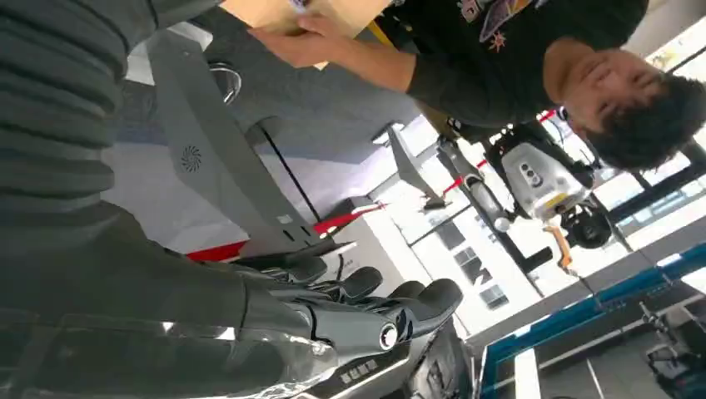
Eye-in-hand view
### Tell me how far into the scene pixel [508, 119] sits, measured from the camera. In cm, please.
96.4

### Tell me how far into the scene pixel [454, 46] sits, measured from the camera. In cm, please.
97.5

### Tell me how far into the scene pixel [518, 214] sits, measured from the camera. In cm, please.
193.0

